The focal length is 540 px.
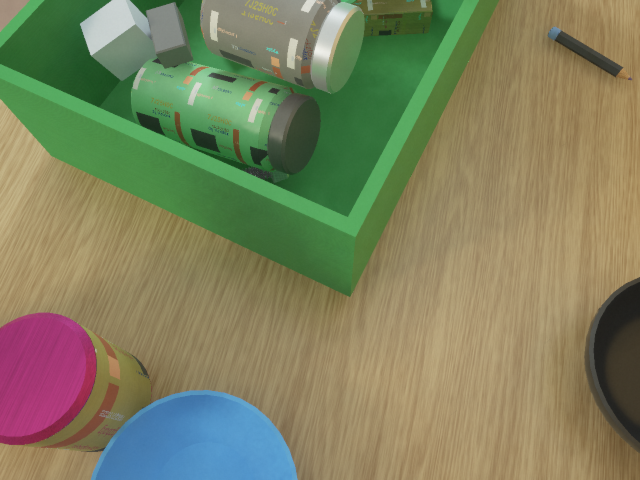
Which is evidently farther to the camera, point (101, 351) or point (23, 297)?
point (23, 297)

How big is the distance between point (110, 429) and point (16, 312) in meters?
0.150

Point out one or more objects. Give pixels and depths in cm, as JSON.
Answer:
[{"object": "can", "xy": [65, 385], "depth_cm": 30.1}]

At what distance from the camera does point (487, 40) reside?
1.744 feet

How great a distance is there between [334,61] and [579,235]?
0.250 m

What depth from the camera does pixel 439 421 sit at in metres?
0.393

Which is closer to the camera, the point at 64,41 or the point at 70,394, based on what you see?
the point at 70,394

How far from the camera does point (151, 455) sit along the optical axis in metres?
0.378

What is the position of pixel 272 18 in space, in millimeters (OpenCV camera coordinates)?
(-32, -148, 361)

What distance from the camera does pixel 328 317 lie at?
1.396 feet

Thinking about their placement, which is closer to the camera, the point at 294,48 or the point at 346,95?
the point at 294,48

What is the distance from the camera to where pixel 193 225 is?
1.509 ft

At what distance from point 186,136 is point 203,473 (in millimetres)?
251

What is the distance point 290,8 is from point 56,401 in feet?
0.916

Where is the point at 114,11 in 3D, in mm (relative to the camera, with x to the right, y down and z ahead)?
(-158, -176, 417)

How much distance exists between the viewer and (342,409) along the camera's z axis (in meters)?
0.398

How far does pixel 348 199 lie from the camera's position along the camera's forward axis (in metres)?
0.463

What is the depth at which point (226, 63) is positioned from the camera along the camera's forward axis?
52.4 centimetres
